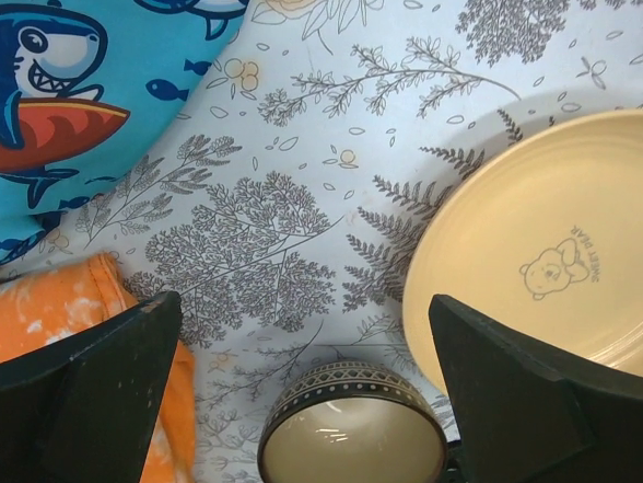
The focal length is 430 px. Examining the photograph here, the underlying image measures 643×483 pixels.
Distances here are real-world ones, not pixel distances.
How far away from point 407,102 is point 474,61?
0.120ft

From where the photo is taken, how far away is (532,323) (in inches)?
10.94

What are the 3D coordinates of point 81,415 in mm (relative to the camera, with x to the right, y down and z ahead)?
(-48, 35, 83)

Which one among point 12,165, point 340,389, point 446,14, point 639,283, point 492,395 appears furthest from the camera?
point 639,283

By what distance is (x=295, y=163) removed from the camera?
0.23m

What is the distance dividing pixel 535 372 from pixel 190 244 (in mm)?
205

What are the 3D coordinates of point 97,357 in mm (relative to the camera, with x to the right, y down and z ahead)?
(-48, 25, 90)

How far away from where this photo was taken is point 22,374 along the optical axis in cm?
7.5

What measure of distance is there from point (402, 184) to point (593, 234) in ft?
0.39

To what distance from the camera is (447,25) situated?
20.6 cm

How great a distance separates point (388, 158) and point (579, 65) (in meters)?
0.10

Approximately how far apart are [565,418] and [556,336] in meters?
0.24

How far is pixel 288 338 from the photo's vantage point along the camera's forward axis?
0.925 feet

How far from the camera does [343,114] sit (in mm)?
221

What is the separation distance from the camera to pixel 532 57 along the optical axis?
0.702ft

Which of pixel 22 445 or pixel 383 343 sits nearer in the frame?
pixel 22 445

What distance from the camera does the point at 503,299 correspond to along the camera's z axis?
269 mm

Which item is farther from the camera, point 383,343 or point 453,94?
point 383,343

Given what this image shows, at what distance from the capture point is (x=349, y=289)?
0.27 metres

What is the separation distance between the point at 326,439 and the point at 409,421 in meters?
0.06

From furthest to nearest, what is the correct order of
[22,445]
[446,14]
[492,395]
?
[446,14] > [492,395] > [22,445]

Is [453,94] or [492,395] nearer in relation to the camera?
[492,395]

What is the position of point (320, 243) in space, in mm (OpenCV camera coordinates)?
(0, 1, 252)
